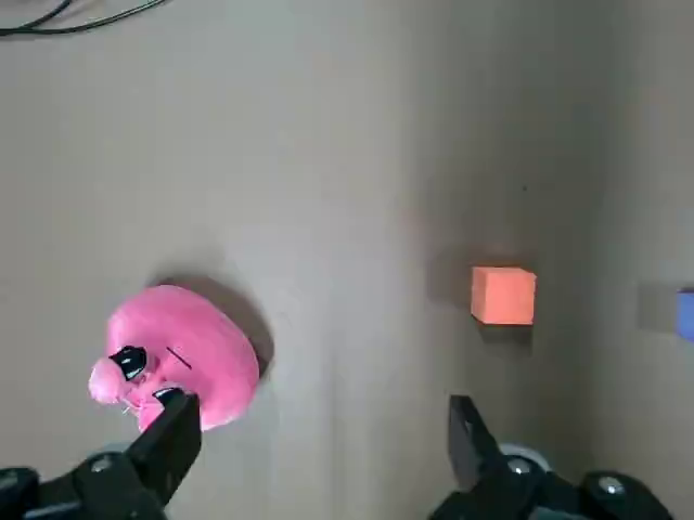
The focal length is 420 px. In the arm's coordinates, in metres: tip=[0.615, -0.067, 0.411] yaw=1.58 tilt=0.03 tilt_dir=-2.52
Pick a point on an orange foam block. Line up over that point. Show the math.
Orange foam block: pixel (502, 289)
Going straight down, the gripper lands at: (353, 271)
Offset right in the image: about 0.181 m
Offset up in the image: about -0.015 m
Image right, in the arm's axes = (cos(yaw), sin(yaw)) = (cos(1.58), sin(1.58)) = (-0.009, 1.000)
Image up, in the arm's axes = (-sin(yaw), cos(yaw)) = (-1.000, -0.009)
Move = offset right * image right + offset up * image up = 0.181 * (-0.009, 1.000) + (-0.015) * (-1.000, -0.009) = (0.013, 0.181) m
Target = tip + move = (0.615, -0.067) + (0.013, 0.181) = (0.628, 0.114) m
Length of the move = sqrt(0.013^2 + 0.181^2) = 0.181 m
Lined up before moving (within 0.02 m)? 0.181 >= 0.02, so no
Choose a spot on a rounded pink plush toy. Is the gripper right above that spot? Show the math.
Rounded pink plush toy: pixel (169, 340)
Going straight down, the gripper lands at: (353, 271)
Offset right in the image: about -0.201 m
Offset up in the image: about -0.061 m
Image right, in the arm's axes = (cos(yaw), sin(yaw)) = (cos(1.58), sin(1.58)) = (-0.009, 1.000)
Image up, in the arm's axes = (-sin(yaw), cos(yaw)) = (-1.000, -0.009)
Move = offset right * image right + offset up * image up = -0.201 * (-0.009, 1.000) + (-0.061) * (-1.000, -0.009) = (0.063, -0.200) m
Target = tip + move = (0.615, -0.067) + (0.063, -0.200) = (0.678, -0.267) m
Length of the move = sqrt(0.063^2 + (-0.200)^2) = 0.210 m
Lined up (within 0.02 m)? 0.210 >= 0.02, so no
